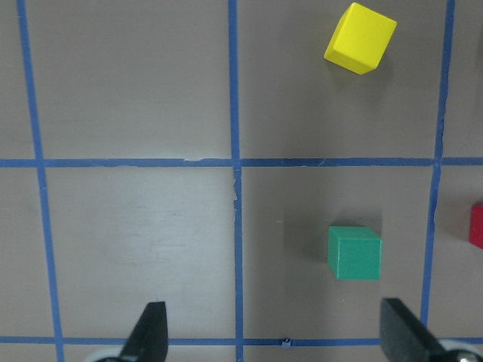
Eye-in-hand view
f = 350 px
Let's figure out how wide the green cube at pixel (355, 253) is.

59 millimeters

